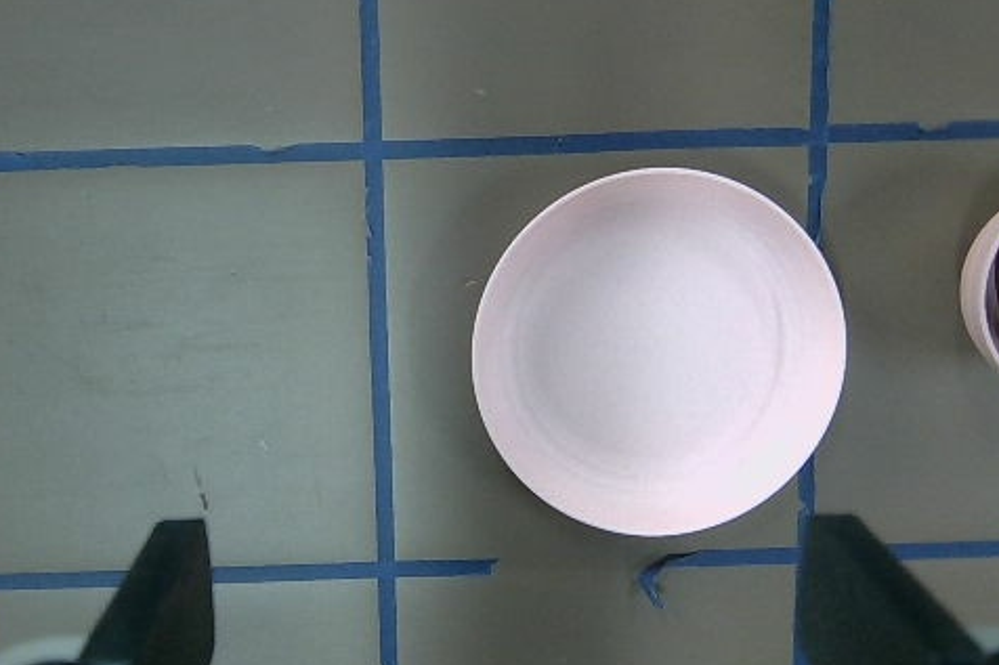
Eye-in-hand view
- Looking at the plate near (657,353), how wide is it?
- Roughly 19.5 cm.
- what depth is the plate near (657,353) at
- Its depth is about 53.3 cm.
